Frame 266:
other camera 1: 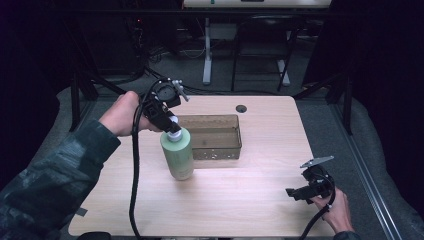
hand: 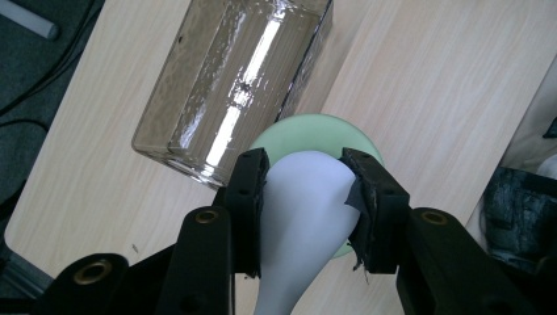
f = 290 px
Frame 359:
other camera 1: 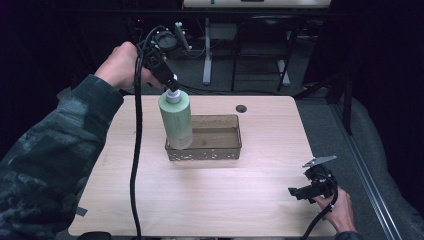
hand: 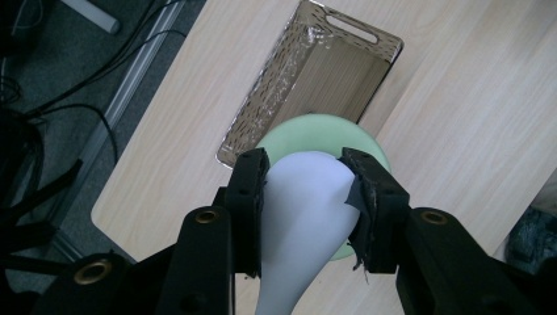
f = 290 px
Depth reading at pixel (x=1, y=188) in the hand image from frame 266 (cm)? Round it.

117 centimeters

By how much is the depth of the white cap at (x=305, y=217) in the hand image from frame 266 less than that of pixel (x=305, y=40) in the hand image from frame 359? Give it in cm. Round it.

37 centimeters

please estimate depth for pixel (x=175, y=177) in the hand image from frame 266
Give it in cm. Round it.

41 centimeters

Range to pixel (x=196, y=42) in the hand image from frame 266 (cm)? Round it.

37 centimeters

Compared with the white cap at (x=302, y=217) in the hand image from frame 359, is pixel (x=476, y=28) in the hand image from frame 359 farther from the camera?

Yes

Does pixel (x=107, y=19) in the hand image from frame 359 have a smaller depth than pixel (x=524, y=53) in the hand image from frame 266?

No

